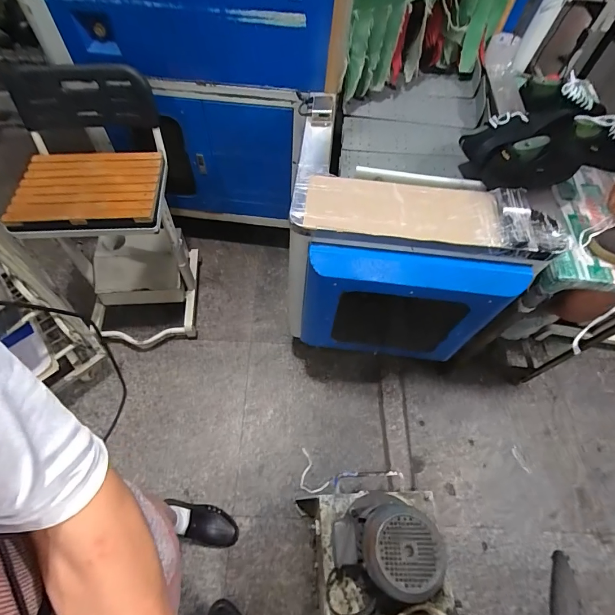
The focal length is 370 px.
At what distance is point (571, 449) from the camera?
4.559ft

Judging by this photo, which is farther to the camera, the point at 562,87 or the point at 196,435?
the point at 196,435

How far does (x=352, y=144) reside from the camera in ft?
3.322

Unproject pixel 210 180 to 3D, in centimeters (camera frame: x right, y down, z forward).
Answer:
(-36.2, -47.3, 133.3)

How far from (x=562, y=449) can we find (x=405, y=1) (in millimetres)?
1514

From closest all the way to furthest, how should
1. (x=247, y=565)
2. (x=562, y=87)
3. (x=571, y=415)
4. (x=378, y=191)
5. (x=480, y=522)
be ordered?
1. (x=378, y=191)
2. (x=562, y=87)
3. (x=247, y=565)
4. (x=480, y=522)
5. (x=571, y=415)

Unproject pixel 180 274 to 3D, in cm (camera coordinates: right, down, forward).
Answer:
(-49.0, -12.9, 138.3)

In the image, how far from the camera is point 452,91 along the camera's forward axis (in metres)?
1.110

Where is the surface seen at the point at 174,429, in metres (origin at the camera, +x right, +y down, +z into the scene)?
(-0.484, 0.439, 1.324)

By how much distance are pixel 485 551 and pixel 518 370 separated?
62.3cm

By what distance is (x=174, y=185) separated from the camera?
1.408 meters

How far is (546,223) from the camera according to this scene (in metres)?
0.822

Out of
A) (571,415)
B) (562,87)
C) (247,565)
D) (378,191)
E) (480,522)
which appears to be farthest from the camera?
(571,415)

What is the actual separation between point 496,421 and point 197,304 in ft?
4.226

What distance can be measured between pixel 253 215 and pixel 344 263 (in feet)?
2.619

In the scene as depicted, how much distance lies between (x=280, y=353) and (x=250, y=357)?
4.90 inches

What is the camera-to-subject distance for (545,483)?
4.438 ft

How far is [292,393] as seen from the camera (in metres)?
1.438

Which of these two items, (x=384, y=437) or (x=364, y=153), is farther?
(x=384, y=437)

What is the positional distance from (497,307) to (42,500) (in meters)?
0.910

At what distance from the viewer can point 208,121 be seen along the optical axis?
3.801ft

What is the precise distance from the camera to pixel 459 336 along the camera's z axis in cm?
104.3

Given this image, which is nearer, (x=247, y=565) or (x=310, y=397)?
(x=247, y=565)
